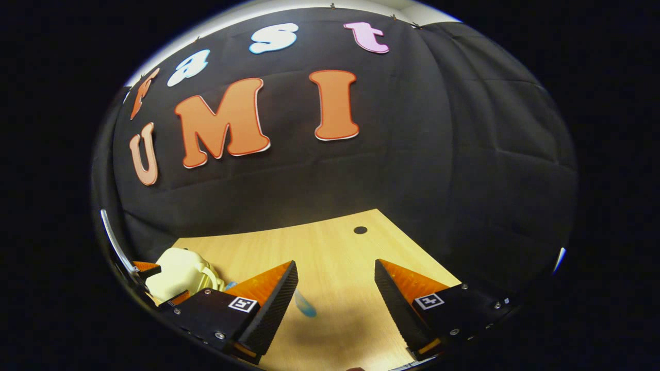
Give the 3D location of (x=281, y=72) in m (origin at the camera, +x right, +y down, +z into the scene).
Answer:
(-0.163, -0.446, 0.402)

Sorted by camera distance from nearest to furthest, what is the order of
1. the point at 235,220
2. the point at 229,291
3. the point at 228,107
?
the point at 229,291 → the point at 228,107 → the point at 235,220

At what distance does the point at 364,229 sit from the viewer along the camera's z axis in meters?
0.598

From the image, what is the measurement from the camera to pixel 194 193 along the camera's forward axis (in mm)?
509

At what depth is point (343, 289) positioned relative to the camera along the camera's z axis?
13.63 inches

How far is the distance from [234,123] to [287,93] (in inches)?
8.16

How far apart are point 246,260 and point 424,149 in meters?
0.845

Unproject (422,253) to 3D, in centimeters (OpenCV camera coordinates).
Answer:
(27.5, 21.7, 41.2)

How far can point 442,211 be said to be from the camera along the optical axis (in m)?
0.620

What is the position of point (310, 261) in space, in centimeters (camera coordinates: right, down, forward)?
(-6.2, 25.0, 46.7)

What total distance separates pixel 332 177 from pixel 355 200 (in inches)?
6.20

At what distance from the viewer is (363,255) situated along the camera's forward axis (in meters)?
0.460

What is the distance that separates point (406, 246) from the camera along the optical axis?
46.3 centimetres

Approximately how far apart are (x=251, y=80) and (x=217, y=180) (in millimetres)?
425

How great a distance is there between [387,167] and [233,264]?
734 mm

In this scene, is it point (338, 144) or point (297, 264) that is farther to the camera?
point (338, 144)

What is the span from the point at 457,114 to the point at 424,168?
313 millimetres

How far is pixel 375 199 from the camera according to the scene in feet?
2.346

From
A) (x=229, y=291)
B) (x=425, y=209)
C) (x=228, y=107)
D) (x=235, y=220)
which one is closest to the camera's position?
(x=229, y=291)

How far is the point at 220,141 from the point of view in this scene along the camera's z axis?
450 millimetres

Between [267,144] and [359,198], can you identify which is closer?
[267,144]

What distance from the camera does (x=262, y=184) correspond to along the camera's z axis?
567 millimetres

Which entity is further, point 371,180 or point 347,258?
point 371,180
